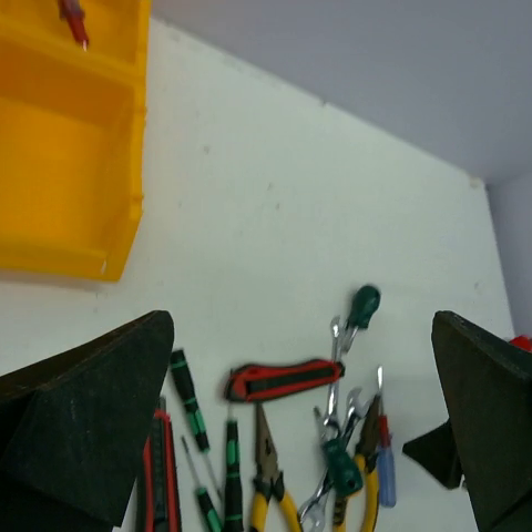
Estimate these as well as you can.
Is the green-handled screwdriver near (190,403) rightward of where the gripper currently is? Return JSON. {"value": false}
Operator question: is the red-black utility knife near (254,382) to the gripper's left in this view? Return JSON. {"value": true}
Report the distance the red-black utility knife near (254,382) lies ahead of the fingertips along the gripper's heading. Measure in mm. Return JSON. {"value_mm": 102}
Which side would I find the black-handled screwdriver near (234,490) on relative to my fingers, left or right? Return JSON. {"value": "left"}
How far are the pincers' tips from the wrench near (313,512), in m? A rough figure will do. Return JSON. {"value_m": 0.37}
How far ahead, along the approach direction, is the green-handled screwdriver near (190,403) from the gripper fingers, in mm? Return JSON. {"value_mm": 73}
